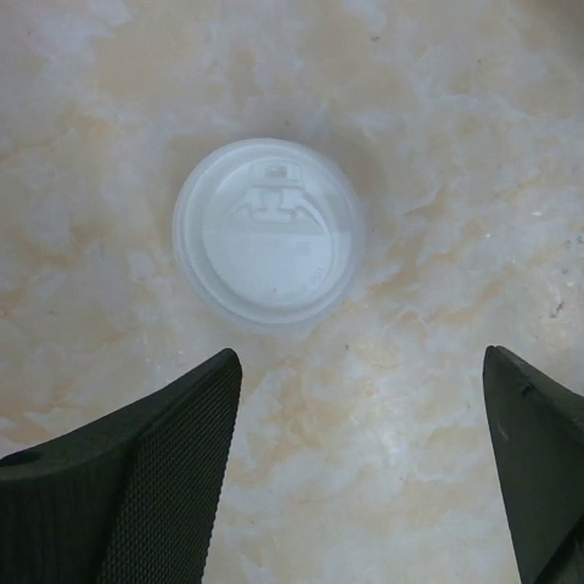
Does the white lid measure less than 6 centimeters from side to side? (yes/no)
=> No.
